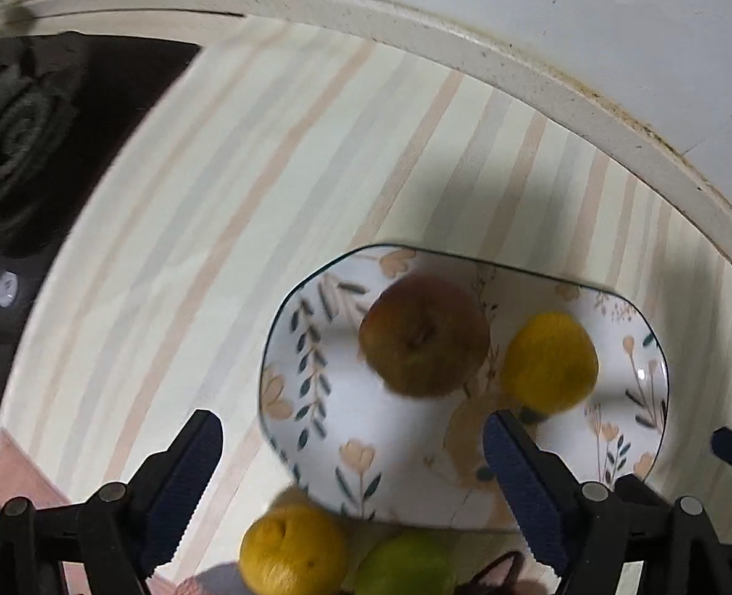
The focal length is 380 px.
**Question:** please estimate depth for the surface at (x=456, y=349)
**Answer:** approximately 17 centimetres

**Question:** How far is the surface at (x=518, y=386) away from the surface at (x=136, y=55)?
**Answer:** approximately 45 centimetres

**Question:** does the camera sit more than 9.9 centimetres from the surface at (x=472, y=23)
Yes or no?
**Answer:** yes

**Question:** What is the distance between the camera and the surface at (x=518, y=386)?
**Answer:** approximately 19 centimetres

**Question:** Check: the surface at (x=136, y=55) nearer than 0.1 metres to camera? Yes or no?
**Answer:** no

